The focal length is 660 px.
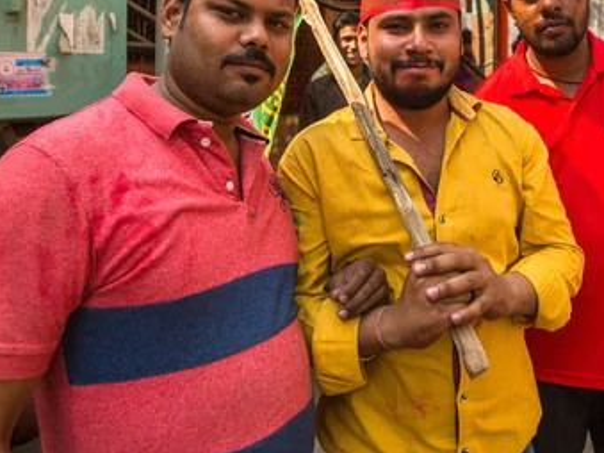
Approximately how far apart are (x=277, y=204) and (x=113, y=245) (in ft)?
1.33

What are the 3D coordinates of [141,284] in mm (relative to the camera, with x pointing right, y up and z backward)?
(-258, -92, -1101)

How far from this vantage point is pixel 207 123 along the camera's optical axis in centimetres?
126

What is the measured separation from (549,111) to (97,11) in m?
1.70

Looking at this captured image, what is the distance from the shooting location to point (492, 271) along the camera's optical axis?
4.48ft

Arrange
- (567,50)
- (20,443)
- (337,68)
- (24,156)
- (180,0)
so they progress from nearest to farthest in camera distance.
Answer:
(24,156), (180,0), (337,68), (567,50), (20,443)

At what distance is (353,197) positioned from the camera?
4.97 ft

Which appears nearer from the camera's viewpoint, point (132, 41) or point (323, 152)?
point (323, 152)

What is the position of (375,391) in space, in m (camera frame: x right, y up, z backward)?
(0.17, -0.38, -1.54)

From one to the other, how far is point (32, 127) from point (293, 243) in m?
1.66

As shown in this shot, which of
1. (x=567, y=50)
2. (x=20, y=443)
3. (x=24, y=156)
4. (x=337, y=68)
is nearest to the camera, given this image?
(x=24, y=156)

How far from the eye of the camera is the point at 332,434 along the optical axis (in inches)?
63.5

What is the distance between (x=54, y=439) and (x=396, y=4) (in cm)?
119

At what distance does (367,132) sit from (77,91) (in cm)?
149

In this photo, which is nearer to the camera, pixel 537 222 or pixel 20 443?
pixel 537 222

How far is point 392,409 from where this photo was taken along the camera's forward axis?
5.02 ft

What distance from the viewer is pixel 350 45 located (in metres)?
3.93

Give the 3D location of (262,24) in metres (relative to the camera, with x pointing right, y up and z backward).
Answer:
(-0.08, 0.40, -1.29)

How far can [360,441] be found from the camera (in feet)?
5.11

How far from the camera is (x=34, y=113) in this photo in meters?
2.45

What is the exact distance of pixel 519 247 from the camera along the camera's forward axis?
1.64 m

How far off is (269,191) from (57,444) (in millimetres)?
601

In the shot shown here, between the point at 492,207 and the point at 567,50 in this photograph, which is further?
the point at 567,50
